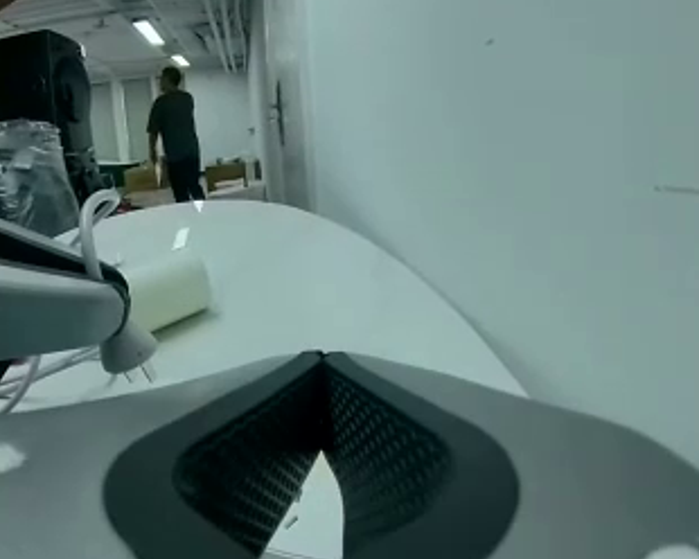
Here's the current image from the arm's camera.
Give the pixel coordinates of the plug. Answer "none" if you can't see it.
column 125, row 345
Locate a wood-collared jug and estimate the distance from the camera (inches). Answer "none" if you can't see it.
none
